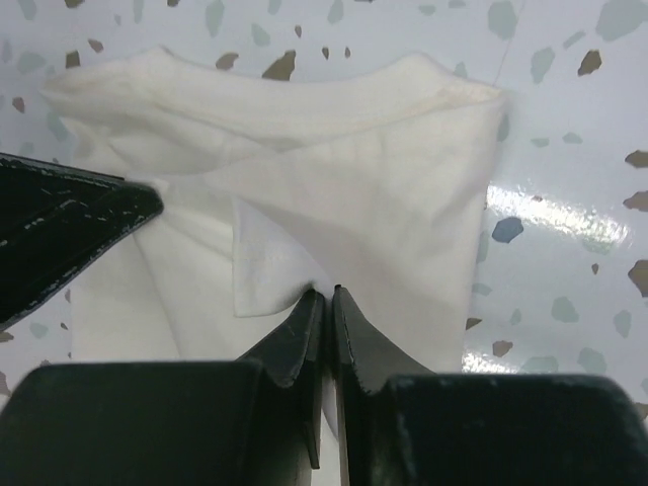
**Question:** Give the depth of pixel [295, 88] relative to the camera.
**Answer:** ~8.6 in

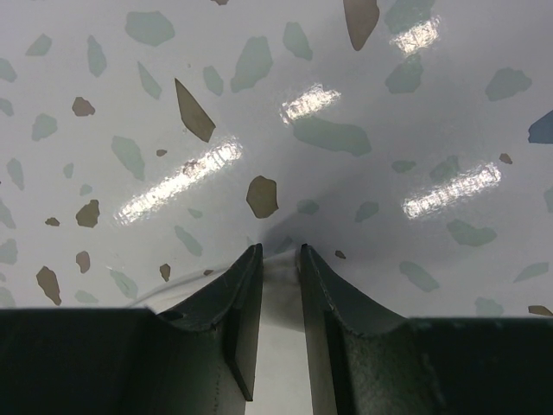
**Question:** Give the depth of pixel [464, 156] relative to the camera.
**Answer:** ~5.0 in

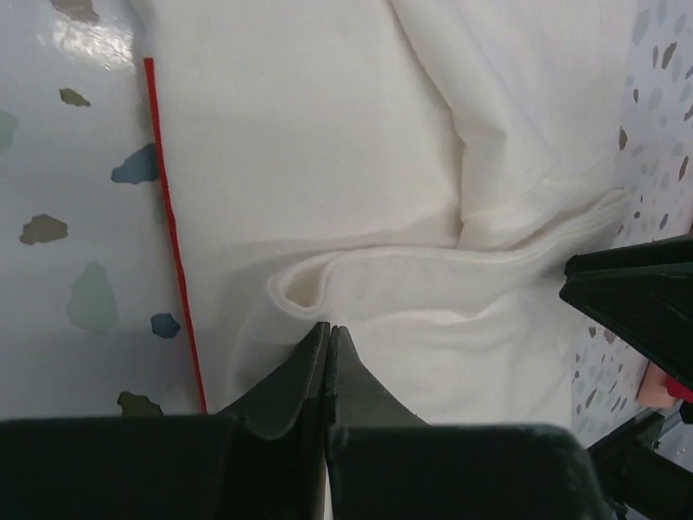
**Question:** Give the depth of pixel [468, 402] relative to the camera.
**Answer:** ~8.4 in

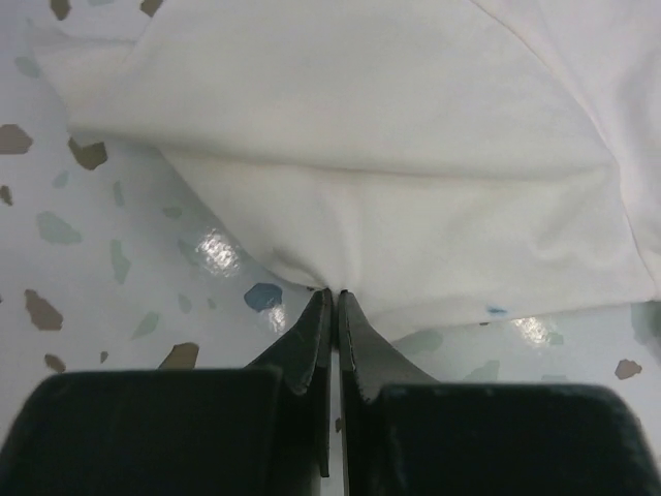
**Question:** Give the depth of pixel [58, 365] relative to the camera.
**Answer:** ~6.7 in

